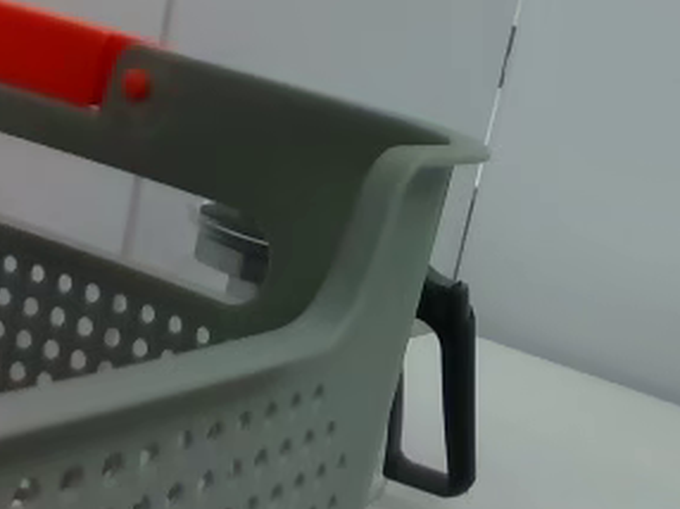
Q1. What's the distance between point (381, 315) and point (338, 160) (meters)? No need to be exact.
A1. about 0.08 meters

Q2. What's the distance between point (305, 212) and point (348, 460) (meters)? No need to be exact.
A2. about 0.08 meters

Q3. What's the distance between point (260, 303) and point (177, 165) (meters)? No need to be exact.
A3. about 0.05 meters

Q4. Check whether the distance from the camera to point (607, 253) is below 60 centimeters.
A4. no

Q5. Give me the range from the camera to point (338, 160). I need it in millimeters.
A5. about 385 millimeters

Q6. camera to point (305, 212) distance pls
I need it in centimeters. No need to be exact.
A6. about 39 centimeters

